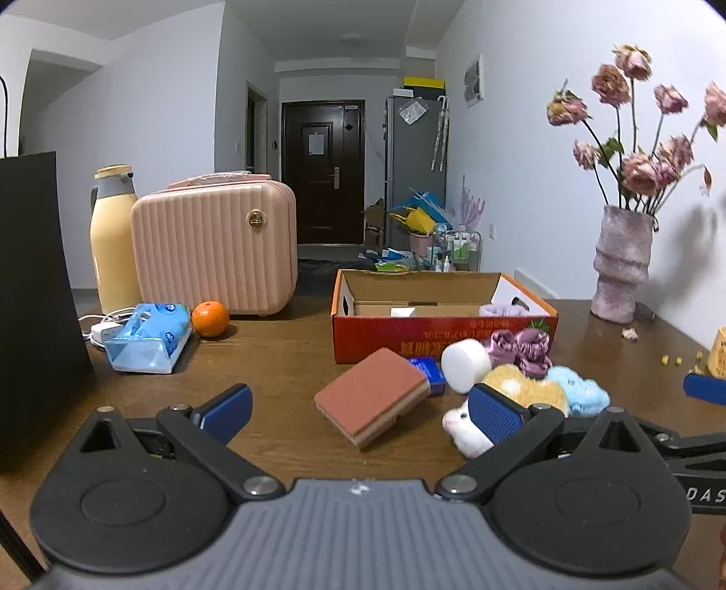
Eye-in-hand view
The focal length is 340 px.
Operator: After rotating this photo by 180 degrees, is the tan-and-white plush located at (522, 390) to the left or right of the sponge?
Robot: Left.
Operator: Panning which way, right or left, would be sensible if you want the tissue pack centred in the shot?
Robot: Left.
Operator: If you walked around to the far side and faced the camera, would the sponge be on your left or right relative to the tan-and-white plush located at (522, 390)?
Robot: Right.
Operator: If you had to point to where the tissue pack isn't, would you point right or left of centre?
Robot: Right.
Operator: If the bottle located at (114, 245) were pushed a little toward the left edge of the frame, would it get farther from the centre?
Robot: Yes.
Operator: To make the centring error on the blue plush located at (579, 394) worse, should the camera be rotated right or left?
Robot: Left.
